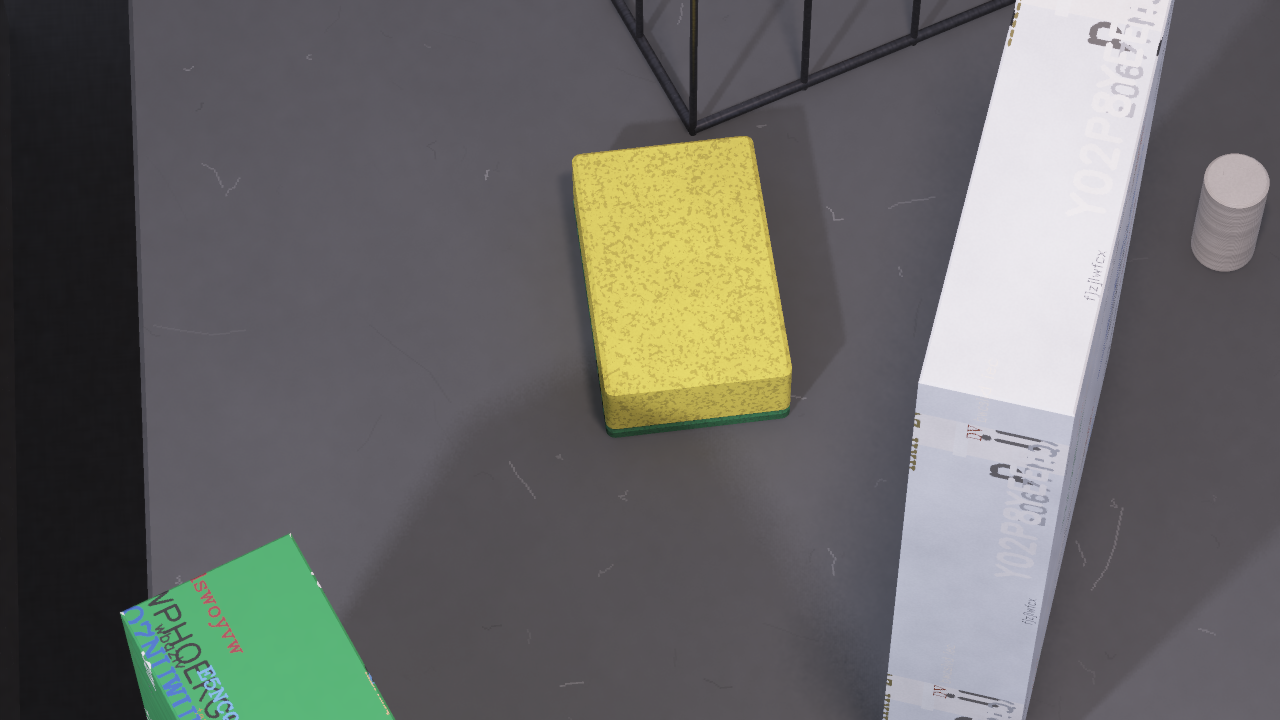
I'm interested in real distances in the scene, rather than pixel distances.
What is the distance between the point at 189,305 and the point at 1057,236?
456 mm

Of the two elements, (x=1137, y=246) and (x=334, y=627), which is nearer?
(x=334, y=627)

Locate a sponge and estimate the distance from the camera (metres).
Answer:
(681, 287), 1.621 metres

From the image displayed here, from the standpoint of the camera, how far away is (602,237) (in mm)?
1633

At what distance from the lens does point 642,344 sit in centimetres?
160.8

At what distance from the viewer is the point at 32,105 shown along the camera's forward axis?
2.654 m

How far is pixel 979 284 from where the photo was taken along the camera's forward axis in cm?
132.7

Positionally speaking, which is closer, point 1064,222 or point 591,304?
point 1064,222

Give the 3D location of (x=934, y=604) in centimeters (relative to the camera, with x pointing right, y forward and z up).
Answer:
(10.3, 143.7, -8.6)

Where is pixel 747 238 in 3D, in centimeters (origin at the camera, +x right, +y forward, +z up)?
(4.3, 163.3, 4.8)

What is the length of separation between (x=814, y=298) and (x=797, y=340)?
0.021m

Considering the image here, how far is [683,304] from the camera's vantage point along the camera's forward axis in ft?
5.307

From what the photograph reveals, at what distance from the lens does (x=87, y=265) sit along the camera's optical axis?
8.505ft

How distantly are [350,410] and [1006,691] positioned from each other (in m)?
0.309

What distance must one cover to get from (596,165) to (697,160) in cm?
4.1

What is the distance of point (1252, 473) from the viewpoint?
161.9 centimetres

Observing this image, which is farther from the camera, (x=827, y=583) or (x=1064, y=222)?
(x=827, y=583)

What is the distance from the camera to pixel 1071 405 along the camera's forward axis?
130.4 cm
